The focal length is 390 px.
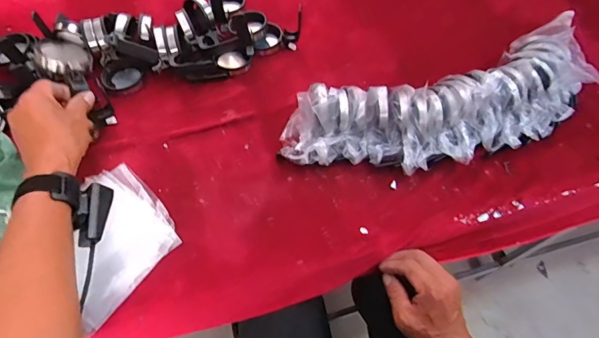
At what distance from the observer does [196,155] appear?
23.23 inches

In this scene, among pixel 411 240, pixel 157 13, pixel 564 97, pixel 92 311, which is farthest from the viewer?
pixel 157 13

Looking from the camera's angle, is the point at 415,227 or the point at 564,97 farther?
the point at 564,97

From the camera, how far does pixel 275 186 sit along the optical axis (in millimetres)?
572

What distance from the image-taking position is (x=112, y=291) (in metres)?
0.49

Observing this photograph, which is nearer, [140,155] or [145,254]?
[145,254]

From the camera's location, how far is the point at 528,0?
809 mm

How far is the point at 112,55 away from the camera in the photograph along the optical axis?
0.64 m

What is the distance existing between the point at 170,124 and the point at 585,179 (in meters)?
0.64

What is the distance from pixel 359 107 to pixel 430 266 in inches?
9.49

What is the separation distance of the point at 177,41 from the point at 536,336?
1207mm

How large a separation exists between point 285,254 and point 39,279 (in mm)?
283

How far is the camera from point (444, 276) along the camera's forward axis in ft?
1.58

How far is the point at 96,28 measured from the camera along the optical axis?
0.63 meters

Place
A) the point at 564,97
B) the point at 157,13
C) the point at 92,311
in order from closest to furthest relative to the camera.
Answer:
the point at 92,311 < the point at 564,97 < the point at 157,13

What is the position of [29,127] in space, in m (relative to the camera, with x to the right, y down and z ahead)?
(-0.301, -0.046, 0.425)

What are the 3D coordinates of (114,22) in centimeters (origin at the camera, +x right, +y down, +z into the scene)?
(-31.3, -24.8, 64.6)

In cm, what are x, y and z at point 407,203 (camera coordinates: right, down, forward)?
(15.7, 4.9, 56.3)

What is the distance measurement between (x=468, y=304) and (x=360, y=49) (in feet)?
2.76

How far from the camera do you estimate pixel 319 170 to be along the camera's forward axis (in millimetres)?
585

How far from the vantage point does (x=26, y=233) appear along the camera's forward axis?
0.35 metres

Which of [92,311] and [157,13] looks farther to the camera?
[157,13]

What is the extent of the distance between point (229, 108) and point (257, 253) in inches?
9.86
